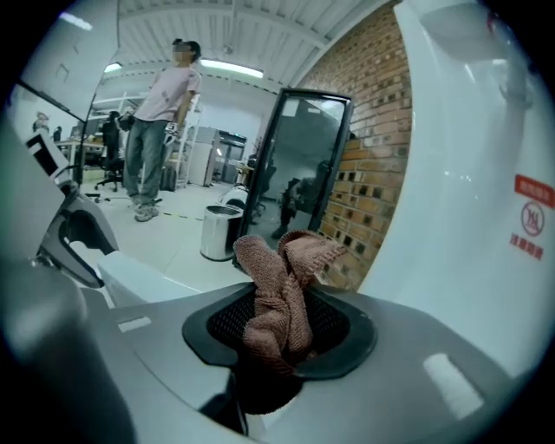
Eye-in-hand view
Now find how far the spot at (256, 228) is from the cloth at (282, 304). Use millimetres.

627 mm

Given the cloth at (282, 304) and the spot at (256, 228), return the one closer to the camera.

the cloth at (282, 304)

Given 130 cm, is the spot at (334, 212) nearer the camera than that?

yep

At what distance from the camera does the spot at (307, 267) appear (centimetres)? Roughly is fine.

9 cm

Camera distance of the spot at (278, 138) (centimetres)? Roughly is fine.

59 cm

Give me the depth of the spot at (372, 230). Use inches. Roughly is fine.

18 in

